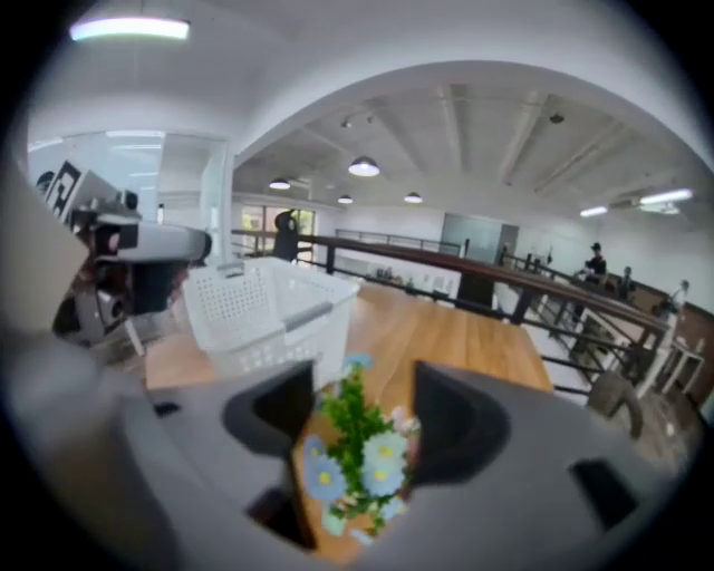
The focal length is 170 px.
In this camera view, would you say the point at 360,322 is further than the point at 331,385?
Yes

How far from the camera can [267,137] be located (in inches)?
58.20

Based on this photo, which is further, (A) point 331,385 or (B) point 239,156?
(B) point 239,156

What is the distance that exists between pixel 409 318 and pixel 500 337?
1.236 feet

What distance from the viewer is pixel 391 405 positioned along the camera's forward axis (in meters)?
0.293

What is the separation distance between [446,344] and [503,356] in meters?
0.206

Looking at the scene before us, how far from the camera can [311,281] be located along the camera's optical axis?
1.287ft

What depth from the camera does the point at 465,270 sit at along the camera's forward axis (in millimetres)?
770

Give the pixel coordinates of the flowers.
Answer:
(357, 458)

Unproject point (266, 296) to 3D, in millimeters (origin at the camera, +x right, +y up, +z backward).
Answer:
(-300, -50, -492)

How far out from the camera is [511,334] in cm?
54.4

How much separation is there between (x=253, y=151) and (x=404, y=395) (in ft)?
9.771

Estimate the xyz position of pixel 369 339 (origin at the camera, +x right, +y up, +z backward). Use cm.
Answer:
(3.0, -18.5, -50.5)

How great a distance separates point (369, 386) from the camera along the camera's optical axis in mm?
339

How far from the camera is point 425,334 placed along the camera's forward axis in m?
0.545

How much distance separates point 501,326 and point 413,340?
1.538ft

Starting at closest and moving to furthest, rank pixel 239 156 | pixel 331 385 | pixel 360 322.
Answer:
pixel 331 385 → pixel 360 322 → pixel 239 156

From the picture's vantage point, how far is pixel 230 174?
6.124 feet
